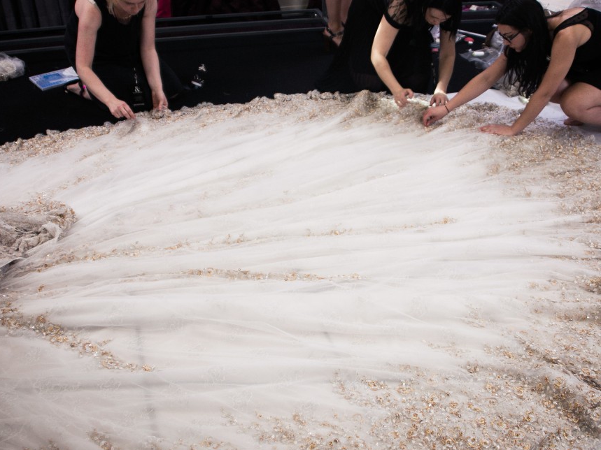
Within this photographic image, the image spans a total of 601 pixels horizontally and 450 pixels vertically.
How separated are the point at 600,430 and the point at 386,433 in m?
0.51

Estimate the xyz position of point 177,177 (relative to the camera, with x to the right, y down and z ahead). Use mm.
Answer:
(-456, -176, 2065)

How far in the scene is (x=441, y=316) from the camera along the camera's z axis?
4.75ft

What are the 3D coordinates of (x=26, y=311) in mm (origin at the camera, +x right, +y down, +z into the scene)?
(-693, 221, 1426)

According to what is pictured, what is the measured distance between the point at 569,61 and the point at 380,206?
104 cm

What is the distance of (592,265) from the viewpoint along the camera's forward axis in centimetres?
163

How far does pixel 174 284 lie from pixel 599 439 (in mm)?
1119

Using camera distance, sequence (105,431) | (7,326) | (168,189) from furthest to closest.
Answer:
1. (168,189)
2. (7,326)
3. (105,431)

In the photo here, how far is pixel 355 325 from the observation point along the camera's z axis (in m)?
1.41

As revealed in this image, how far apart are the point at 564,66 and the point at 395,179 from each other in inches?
34.1

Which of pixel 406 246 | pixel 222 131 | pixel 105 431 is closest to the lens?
pixel 105 431

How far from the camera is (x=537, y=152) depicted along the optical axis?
222 cm

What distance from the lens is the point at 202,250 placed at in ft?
5.40

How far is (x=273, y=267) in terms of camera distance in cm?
159

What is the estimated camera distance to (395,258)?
161cm

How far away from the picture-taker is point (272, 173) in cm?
209

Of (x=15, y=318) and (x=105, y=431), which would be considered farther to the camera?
(x=15, y=318)

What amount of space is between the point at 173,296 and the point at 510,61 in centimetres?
173

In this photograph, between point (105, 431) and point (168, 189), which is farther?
point (168, 189)

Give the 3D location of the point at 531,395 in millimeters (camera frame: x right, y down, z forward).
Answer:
(551, 408, 1287)

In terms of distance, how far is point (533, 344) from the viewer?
1375 millimetres

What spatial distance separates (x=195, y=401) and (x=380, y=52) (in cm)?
182
